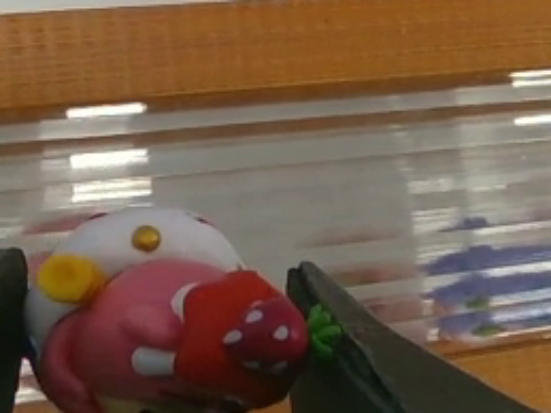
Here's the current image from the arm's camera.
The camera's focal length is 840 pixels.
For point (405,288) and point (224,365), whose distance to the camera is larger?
Point (405,288) is farther.
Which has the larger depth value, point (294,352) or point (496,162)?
Point (496,162) is further away.
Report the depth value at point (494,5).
Close to 205 mm.
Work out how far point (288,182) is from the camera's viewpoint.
I'd say 205 mm.
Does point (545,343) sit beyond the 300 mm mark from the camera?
No
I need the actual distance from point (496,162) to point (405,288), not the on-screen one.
41 mm
